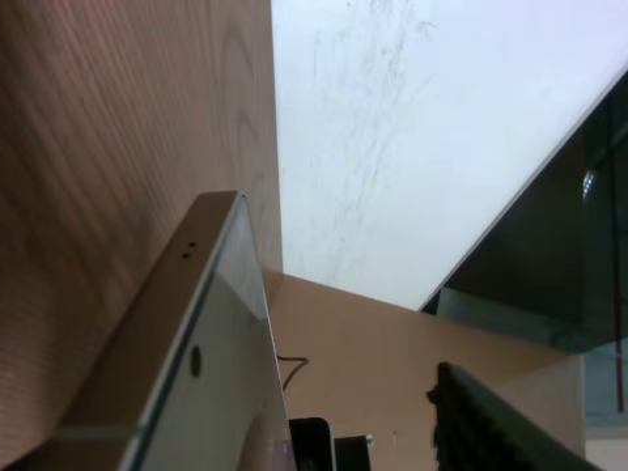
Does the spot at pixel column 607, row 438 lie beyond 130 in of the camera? Nope
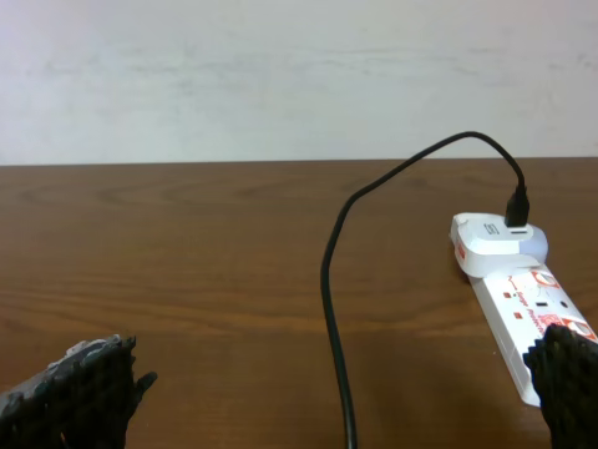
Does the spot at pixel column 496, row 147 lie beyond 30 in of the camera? Nope
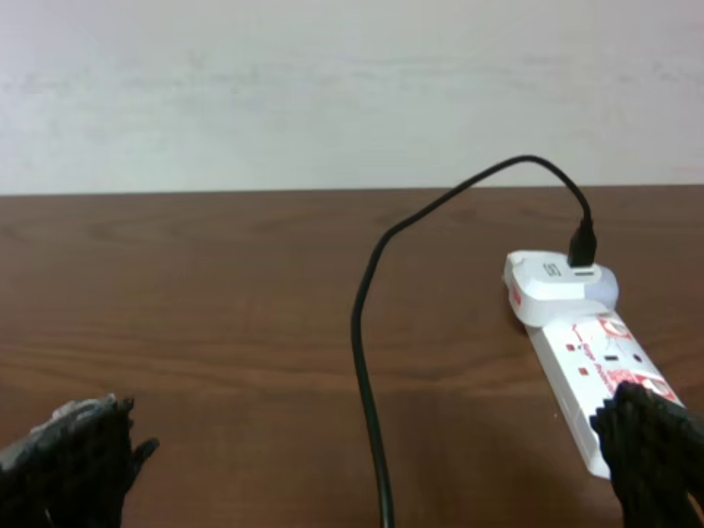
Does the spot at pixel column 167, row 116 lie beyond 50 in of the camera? Nope
